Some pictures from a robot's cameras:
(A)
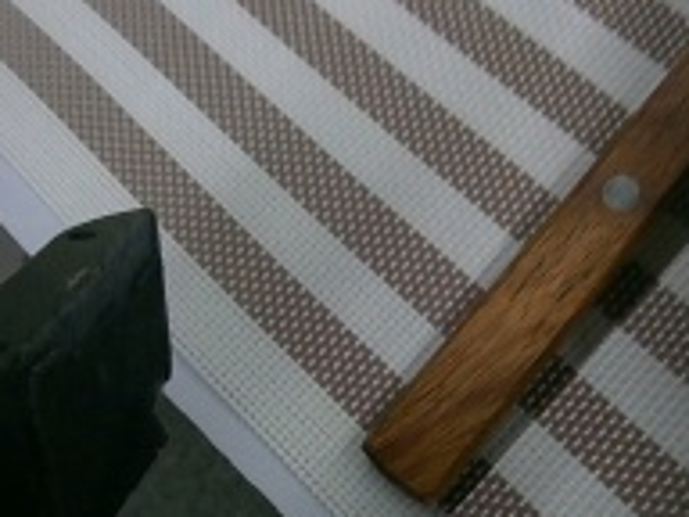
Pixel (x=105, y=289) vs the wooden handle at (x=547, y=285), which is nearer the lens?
Pixel (x=105, y=289)
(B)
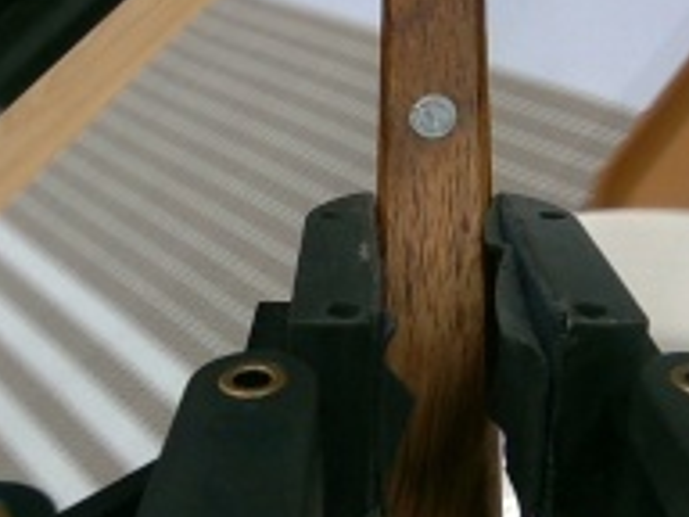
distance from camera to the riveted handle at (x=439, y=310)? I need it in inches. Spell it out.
Four inches
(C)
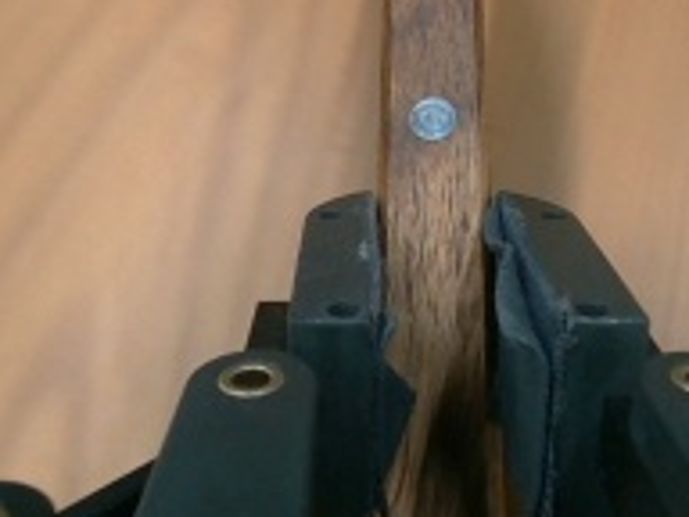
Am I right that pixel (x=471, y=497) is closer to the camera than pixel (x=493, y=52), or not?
Yes
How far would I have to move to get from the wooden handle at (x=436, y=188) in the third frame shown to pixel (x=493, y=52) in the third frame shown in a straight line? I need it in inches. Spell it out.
Two inches
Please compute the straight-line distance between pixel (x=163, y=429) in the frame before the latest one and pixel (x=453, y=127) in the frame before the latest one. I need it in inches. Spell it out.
Seven inches
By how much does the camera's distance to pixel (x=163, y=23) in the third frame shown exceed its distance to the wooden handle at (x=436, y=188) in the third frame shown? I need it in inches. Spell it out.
Two inches
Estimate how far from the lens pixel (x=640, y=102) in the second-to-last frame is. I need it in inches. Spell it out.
Ten inches
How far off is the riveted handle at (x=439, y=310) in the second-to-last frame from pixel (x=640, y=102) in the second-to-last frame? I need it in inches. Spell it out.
Seven inches
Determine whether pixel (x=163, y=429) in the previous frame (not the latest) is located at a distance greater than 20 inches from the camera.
No
